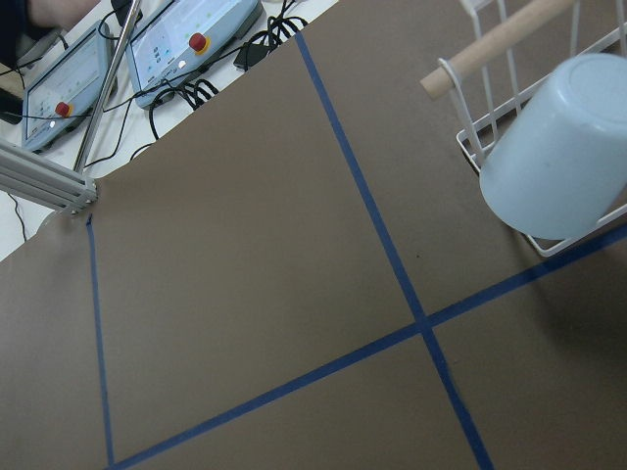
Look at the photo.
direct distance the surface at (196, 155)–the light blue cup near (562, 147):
47 cm
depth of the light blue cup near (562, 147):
22 cm
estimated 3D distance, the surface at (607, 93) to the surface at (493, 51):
6 cm
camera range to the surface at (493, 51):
23 cm
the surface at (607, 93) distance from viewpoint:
21 cm
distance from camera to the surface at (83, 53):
102 cm
